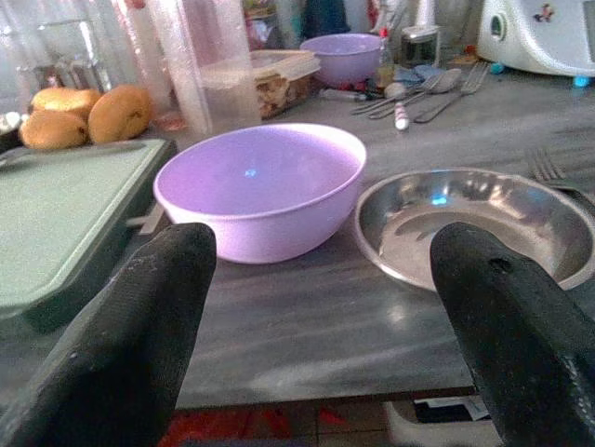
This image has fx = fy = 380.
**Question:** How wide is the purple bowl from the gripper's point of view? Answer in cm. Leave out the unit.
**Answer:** 11.3

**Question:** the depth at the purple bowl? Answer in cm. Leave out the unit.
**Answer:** 30.2

